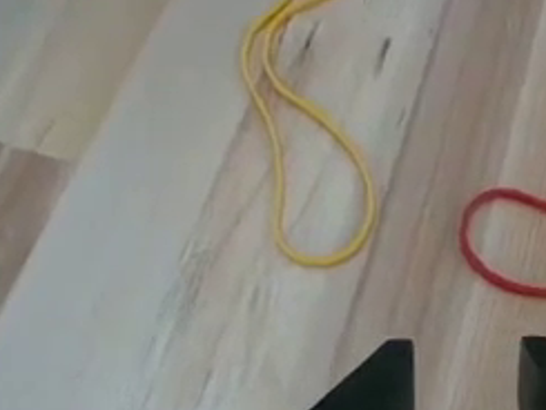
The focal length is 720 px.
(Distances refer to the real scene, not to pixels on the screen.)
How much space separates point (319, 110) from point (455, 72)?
5.0 cm

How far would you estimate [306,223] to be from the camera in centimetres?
22.9

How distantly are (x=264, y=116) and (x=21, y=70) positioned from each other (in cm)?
8.7

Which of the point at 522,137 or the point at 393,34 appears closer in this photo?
the point at 522,137

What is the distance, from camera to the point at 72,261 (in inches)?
9.18

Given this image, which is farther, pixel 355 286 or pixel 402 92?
pixel 402 92

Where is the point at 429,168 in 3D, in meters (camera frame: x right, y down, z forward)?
(0.051, -0.012, 0.232)

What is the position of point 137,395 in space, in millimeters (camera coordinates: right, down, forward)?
(-37, 54, 211)

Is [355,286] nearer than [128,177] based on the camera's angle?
Yes

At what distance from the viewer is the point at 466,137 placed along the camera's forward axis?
235mm

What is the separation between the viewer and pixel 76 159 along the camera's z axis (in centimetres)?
25.1

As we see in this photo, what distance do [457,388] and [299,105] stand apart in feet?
0.355

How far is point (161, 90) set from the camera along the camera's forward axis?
0.260 m

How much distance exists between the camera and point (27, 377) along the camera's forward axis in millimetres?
218

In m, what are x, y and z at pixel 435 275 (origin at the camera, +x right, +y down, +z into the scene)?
(0.050, 0.021, 0.215)

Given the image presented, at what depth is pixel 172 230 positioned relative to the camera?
0.234 meters

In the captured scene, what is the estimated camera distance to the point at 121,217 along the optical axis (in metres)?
0.239

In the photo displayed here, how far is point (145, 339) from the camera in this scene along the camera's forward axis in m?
0.218

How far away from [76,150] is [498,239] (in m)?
0.139

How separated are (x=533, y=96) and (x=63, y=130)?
0.158 metres

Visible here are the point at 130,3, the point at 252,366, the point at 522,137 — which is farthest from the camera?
the point at 130,3

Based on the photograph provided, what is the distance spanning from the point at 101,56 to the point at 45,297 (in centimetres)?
8.9

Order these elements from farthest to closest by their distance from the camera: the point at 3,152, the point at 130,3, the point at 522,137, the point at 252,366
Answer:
the point at 130,3
the point at 3,152
the point at 522,137
the point at 252,366
